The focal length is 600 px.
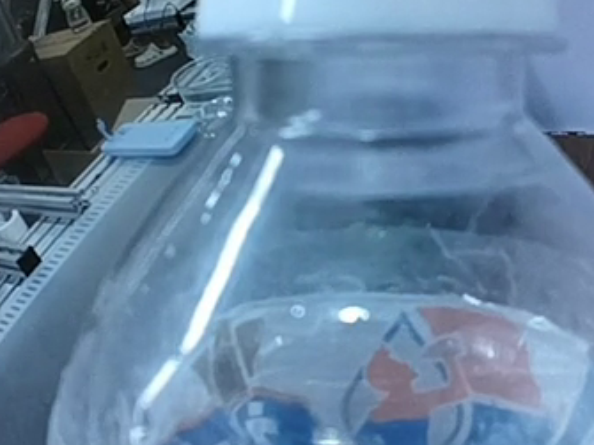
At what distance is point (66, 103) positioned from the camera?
2659 millimetres

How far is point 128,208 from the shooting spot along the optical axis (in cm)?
73.9

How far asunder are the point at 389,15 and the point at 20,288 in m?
0.73

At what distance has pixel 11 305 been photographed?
2.158ft

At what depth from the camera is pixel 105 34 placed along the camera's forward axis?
2879 mm

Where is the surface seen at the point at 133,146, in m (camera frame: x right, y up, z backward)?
(-0.233, 0.105, -0.833)

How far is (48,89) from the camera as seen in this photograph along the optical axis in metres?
2.61

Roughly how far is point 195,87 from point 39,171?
45.85 inches

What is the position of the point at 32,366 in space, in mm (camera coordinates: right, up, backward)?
(-271, -147, -565)

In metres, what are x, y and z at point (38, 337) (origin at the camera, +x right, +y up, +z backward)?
(-0.277, -0.123, -0.597)

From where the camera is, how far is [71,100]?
103.80 inches

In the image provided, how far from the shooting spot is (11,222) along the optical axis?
0.77 metres

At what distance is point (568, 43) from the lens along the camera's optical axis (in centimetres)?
55.6

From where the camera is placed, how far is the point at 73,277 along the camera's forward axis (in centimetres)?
66.0

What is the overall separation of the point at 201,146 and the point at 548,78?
0.45m
